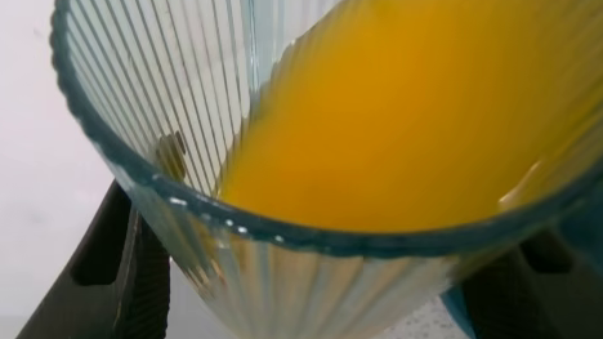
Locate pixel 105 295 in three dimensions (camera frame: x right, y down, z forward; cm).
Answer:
(-3.3, 2.1, 6.8)

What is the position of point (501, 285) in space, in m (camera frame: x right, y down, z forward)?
(0.038, 0.022, 0.083)

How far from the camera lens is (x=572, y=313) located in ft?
0.232

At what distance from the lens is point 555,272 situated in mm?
79

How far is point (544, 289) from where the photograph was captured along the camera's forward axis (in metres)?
0.074

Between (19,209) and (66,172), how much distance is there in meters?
0.103

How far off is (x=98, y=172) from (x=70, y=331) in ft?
1.525

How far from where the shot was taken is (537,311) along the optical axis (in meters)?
0.073

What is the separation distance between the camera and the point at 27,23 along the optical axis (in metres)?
0.335

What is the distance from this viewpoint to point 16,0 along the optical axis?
1.059 ft

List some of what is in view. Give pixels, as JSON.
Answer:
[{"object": "liquid", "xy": [434, 88]}, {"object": "tilted cup", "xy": [191, 102]}]

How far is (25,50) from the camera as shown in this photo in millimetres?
354

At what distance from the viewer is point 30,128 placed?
0.421m
